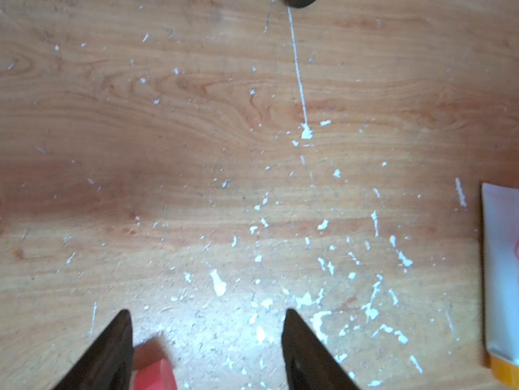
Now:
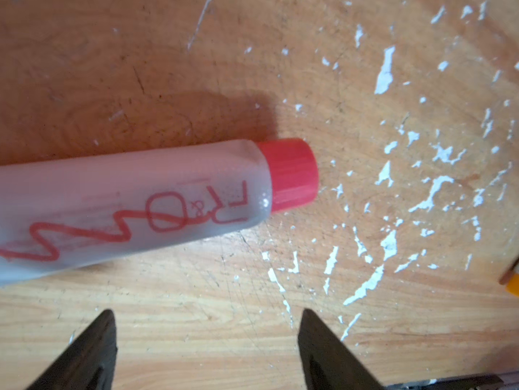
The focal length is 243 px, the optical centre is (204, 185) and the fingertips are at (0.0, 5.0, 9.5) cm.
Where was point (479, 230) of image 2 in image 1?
[399, 333]
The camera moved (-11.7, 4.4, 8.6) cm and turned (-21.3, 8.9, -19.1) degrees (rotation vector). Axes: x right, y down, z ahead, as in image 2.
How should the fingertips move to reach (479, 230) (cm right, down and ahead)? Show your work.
In image 1: (399, 333)
Lens distortion: small
Without the rotation = (399, 333) rotated by (21.3, -8.9, 19.1) degrees = (289, 258)
Shift in x = 289 − 479 = -190 px
Pixels from centre = 289 − 204 = 85 px
Depth = (focal length × move right − pixels from centre × move ahead) / shift = (243 × (-11.7) − 85 × 8.6) / (-190) = (-2843.1 − 731) / (-190) = -3574.1 / (-190) = 18.8 cm
Right of the camera ≈ 21.4 cm
Down from the camera ≈ 3.3 cm
From the fingertips = (right, down, depth) − fingertips = (21.4, 3.3, 18.8) − (0.0, 5.0, 9.5) = (21.4, -1.7, 9.3) cm
Between the fingers? no
